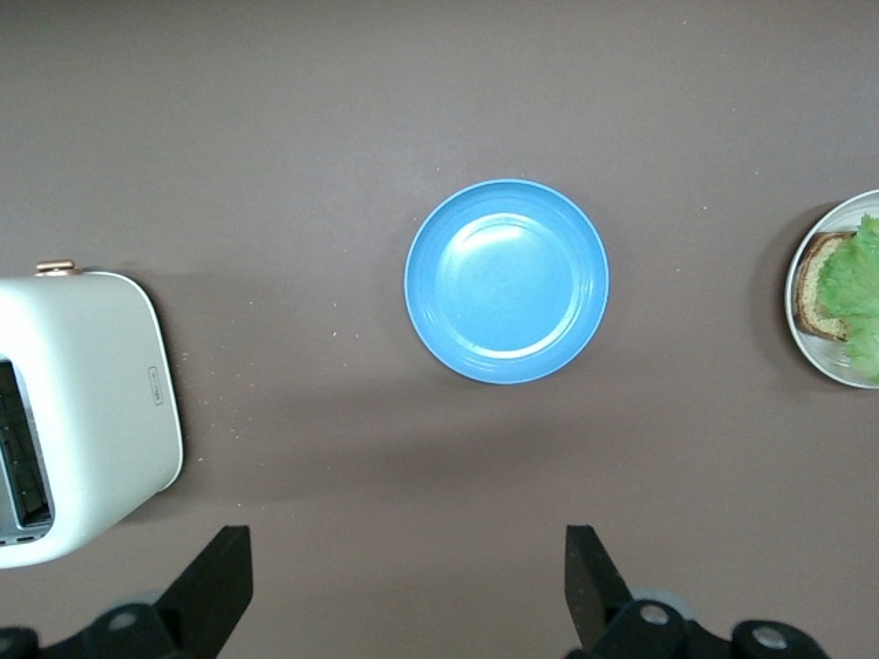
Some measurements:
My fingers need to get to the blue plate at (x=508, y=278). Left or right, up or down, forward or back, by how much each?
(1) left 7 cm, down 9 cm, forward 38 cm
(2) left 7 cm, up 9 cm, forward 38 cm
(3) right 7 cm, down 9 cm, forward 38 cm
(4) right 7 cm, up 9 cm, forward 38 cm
4
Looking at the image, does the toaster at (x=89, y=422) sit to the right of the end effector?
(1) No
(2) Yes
1
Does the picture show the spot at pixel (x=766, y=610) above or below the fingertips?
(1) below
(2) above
1
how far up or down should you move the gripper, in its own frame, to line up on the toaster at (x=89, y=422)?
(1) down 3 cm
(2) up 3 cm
1
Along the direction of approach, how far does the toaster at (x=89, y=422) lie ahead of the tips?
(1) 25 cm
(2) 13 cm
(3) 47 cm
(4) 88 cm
1
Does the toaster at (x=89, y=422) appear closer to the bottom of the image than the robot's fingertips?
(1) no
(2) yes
1
